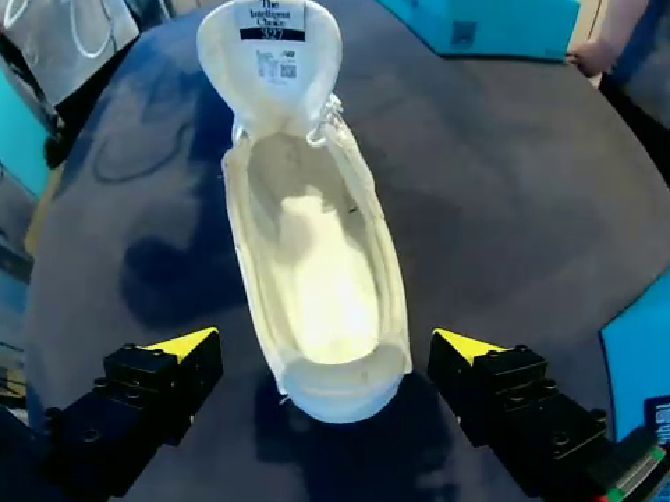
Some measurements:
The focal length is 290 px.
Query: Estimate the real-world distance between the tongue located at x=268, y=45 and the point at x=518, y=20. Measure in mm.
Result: Somewhere around 431 mm.
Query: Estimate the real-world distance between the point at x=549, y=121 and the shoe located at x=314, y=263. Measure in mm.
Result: Somewhere around 351 mm.
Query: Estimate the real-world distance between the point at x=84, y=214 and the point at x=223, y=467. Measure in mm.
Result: Somewhere around 337 mm.
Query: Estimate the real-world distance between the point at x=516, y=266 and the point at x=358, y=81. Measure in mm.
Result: Somewhere around 279 mm.
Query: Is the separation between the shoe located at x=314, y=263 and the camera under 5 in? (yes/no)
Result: no
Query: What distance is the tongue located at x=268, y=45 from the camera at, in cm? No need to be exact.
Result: The camera is 12 cm from the tongue located at x=268, y=45.
